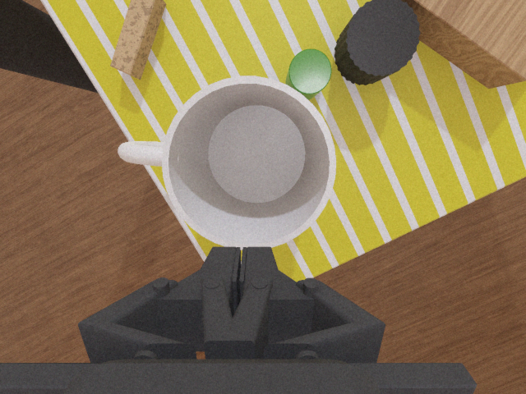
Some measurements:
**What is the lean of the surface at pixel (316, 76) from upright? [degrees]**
90

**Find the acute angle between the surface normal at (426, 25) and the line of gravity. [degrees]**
90

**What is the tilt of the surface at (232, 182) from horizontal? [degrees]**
0

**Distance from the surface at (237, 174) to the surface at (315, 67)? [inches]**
4

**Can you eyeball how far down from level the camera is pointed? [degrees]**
78

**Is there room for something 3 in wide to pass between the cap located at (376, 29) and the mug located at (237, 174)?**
no

